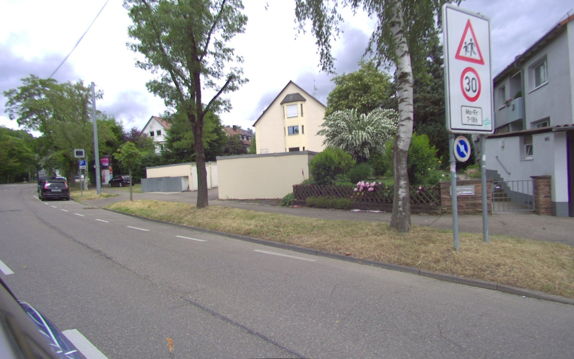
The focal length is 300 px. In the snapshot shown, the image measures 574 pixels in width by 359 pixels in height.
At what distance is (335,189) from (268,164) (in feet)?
17.9

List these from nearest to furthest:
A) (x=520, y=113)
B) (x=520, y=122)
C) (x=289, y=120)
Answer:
(x=520, y=113), (x=520, y=122), (x=289, y=120)

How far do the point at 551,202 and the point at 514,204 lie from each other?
6.07 ft

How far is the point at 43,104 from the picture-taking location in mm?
32437

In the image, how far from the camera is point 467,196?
28.8 ft

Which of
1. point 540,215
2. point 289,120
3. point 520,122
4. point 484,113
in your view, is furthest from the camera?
point 289,120

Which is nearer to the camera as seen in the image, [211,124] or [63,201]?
[211,124]

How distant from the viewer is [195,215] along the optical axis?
35.0ft

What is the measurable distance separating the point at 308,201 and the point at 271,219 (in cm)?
365

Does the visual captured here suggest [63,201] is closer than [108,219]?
No

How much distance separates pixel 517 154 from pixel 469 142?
7357 millimetres

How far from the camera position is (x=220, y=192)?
17.6 meters

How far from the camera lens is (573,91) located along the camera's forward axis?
38.2 ft

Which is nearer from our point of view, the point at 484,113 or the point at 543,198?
the point at 484,113

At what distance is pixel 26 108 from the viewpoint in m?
31.8

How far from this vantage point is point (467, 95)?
488cm

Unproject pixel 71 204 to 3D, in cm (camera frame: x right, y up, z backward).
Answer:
(-1460, -175, -2059)

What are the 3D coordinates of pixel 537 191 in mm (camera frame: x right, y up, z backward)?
(7478, -364, -8747)

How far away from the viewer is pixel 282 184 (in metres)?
15.9

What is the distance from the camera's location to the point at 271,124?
132 ft

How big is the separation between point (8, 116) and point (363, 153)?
3875 centimetres

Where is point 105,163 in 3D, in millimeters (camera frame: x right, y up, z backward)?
(-24113, 1968, -40550)

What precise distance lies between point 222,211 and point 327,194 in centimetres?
439
